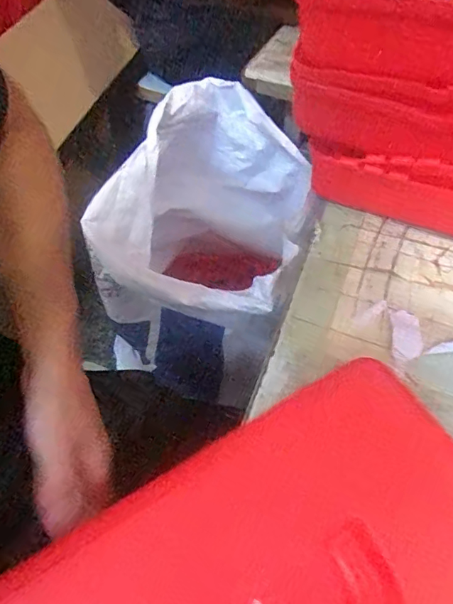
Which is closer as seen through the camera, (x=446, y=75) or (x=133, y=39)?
(x=446, y=75)

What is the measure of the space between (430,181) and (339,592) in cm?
36.6

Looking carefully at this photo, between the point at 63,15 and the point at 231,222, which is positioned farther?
the point at 63,15

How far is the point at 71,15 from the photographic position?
1.087 metres

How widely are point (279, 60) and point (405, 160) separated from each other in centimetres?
36.1

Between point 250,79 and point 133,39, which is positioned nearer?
point 250,79

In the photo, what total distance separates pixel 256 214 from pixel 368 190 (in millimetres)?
360

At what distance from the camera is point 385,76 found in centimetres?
40.9

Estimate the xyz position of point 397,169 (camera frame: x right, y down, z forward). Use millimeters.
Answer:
(167, -130, 469)

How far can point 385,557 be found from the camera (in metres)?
0.278

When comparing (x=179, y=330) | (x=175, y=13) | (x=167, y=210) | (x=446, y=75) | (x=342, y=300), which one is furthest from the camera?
(x=175, y=13)

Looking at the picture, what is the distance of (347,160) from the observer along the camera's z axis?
488 millimetres

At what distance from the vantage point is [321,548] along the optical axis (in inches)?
11.17

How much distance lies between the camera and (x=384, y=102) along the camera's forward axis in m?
0.428

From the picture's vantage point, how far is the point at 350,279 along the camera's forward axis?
1.643 feet

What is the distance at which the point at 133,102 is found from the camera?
1.132m

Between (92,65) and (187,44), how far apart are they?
0.769 feet

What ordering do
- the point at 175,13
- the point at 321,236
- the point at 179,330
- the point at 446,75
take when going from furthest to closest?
the point at 175,13 > the point at 179,330 > the point at 321,236 > the point at 446,75

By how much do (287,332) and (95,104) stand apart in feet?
2.967

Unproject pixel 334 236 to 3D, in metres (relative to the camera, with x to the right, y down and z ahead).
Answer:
(0.121, -0.074, 0.538)

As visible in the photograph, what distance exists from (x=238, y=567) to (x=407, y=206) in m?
0.390

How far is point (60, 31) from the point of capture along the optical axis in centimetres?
109.3

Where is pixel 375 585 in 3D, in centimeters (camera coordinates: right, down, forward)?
(8.4, 15.9, 26.9)
